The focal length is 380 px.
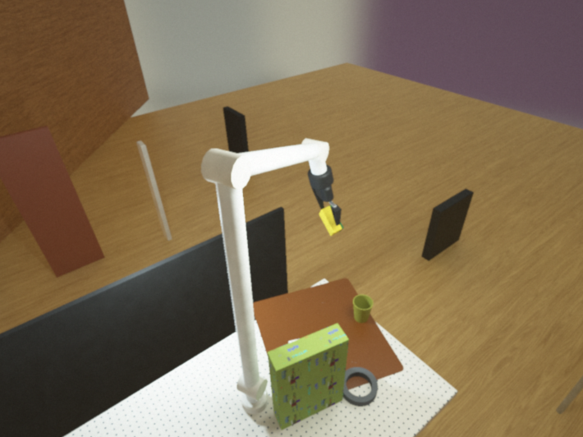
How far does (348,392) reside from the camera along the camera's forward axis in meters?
1.09

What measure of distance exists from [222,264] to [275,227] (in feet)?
0.88

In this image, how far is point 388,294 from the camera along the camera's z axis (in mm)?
2389

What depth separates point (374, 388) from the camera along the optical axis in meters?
1.09

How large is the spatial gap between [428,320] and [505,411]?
0.58 m

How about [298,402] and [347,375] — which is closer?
[298,402]

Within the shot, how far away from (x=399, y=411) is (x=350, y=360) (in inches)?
7.98

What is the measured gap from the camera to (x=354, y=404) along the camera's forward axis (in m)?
1.08

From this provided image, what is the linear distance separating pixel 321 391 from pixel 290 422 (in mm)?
128

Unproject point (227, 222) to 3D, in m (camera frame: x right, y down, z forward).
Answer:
(-0.120, 0.008, 0.709)

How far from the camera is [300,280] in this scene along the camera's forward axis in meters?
2.51

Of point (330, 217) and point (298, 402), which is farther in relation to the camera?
point (330, 217)

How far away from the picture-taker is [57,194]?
2350mm

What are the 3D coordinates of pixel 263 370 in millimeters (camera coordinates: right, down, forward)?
(-86, 475, 1181)

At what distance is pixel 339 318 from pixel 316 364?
1.401 feet

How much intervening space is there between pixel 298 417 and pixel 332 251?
174.5cm

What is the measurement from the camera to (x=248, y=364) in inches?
37.65

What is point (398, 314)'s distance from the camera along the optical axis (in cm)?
226.2

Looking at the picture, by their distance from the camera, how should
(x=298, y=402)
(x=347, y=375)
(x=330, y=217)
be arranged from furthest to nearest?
(x=330, y=217) > (x=347, y=375) > (x=298, y=402)

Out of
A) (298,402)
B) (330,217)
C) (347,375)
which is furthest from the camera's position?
(330,217)

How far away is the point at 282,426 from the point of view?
40.21 inches

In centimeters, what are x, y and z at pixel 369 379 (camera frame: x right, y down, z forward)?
(23.4, 47.9, 112.1)
